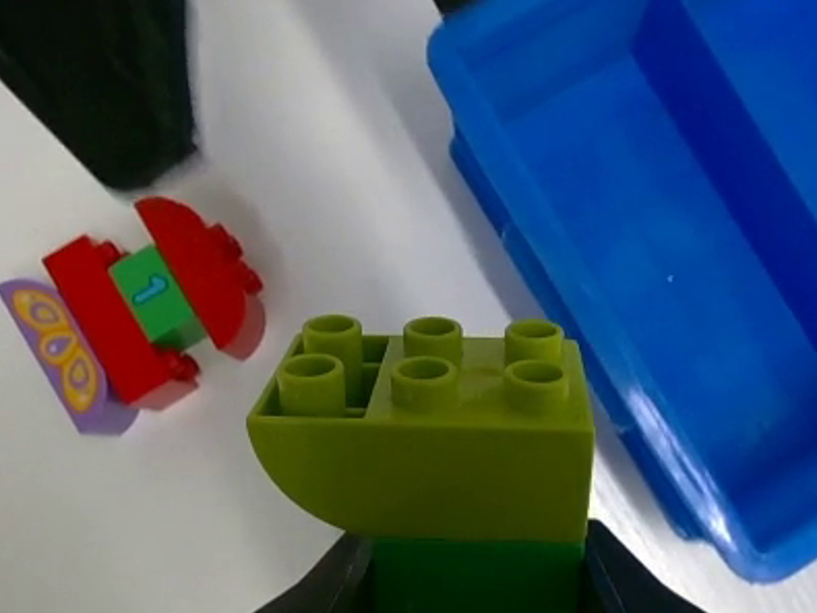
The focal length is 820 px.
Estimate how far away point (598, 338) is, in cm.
24.5
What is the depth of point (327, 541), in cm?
32.0
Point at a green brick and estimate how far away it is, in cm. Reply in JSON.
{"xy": [143, 280], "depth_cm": 29.4}
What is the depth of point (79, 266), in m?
0.294
